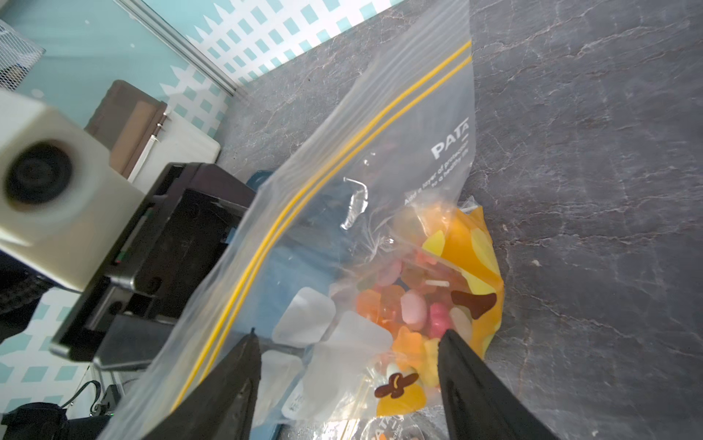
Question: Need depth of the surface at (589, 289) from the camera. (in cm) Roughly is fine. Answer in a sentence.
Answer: The range from the camera to the surface at (589, 289) is 15 cm.

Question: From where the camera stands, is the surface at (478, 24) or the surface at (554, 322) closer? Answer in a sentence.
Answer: From the camera's viewpoint, the closer of the surface at (478, 24) and the surface at (554, 322) is the surface at (554, 322).

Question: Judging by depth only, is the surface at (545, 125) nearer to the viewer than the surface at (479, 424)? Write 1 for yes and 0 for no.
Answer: 0

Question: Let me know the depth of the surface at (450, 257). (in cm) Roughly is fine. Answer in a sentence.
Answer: The camera is separated from the surface at (450, 257) by 14 cm.

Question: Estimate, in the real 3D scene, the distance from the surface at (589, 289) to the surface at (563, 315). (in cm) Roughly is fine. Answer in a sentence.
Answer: As the crow flies, the surface at (589, 289) to the surface at (563, 315) is 2 cm.

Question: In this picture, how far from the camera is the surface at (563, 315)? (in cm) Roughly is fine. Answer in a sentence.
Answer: Relative to the camera, the surface at (563, 315) sits at a depth of 15 cm.

